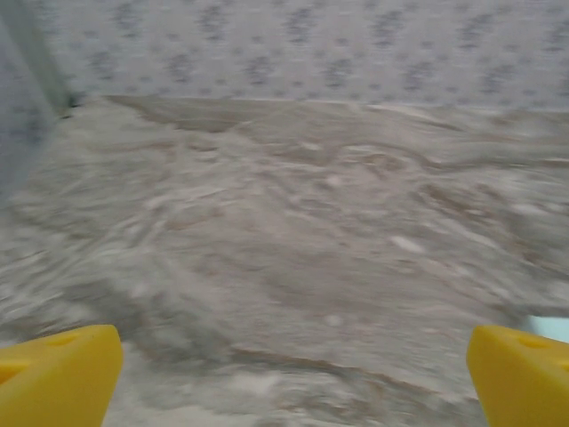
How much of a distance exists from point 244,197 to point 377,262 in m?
0.160

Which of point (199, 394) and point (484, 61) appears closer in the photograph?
point (199, 394)

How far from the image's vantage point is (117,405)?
0.842 ft

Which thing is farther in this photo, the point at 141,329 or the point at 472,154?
the point at 472,154

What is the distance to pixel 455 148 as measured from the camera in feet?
1.494

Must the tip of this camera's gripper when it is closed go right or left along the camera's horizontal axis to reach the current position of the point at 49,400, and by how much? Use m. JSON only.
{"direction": "left", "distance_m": 0.049}

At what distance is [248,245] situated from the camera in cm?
35.2

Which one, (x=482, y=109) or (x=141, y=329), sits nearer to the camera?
(x=141, y=329)

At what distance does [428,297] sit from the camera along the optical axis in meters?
0.317

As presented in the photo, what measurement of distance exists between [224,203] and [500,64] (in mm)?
432

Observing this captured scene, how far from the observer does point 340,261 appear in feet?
1.121

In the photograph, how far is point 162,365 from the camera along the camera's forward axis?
27.6 cm

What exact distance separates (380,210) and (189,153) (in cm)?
24.6

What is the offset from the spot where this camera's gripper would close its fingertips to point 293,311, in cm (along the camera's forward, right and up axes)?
(21.4, 0.3, -5.1)

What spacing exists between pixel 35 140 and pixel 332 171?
0.434 meters

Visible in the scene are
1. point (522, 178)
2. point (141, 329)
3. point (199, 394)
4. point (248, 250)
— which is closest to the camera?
point (199, 394)

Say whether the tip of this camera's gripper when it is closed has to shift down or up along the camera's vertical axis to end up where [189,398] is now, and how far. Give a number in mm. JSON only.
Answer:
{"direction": "down", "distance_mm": 104}

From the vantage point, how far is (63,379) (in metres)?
0.072

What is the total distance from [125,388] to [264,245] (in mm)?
168

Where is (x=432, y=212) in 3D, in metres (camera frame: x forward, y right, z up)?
(0.383, 0.158, 0.002)

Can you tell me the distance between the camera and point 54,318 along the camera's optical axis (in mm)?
299

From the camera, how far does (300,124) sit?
485mm

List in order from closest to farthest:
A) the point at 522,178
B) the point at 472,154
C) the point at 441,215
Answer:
the point at 441,215
the point at 522,178
the point at 472,154

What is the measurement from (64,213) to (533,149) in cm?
57.9

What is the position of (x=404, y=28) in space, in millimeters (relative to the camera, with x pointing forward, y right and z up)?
(457, 154, 245)

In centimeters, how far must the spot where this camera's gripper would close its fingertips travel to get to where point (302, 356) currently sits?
20.6

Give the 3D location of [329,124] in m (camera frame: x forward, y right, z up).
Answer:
(0.485, 0.056, 0.124)
